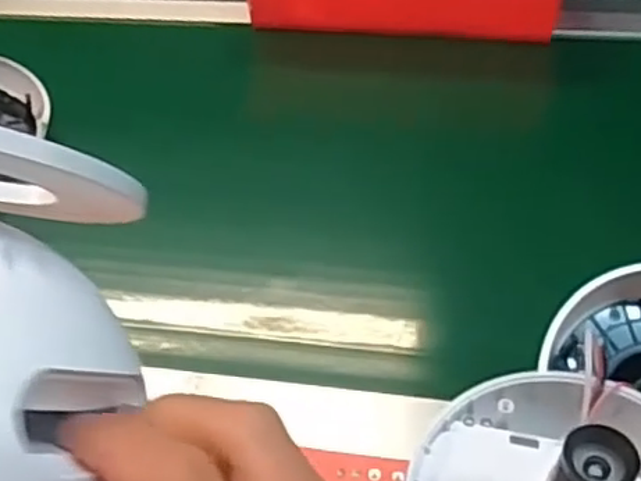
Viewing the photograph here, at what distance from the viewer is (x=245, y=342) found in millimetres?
467

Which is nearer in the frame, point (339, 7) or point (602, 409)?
point (602, 409)

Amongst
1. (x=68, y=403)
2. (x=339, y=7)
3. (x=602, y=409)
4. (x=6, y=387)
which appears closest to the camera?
(x=6, y=387)

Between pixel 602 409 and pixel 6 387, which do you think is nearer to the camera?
pixel 6 387

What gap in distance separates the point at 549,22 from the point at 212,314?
1.315ft

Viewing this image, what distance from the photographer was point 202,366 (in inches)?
17.90

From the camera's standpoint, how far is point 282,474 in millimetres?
170

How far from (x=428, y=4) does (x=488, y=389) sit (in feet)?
1.557

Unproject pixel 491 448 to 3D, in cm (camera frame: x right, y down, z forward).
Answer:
(6.6, 8.1, 31.3)

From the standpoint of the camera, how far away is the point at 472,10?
70.3cm

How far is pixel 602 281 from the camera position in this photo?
37.7 cm

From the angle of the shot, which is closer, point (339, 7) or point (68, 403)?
point (68, 403)

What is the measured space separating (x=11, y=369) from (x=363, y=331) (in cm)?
32.2

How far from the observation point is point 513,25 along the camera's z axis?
0.693m

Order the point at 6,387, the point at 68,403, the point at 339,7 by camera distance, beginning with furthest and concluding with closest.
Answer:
the point at 339,7 > the point at 68,403 > the point at 6,387

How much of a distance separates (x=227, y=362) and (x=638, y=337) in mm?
219

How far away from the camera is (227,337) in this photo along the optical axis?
470 millimetres

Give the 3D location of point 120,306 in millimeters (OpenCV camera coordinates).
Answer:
(-122, 40, 484)

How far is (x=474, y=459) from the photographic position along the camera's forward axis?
309 mm

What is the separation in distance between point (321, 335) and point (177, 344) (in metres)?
0.084

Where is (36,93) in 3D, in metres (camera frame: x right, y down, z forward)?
(-0.221, -0.114, 0.616)

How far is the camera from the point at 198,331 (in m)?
0.470

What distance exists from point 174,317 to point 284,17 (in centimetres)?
36.0
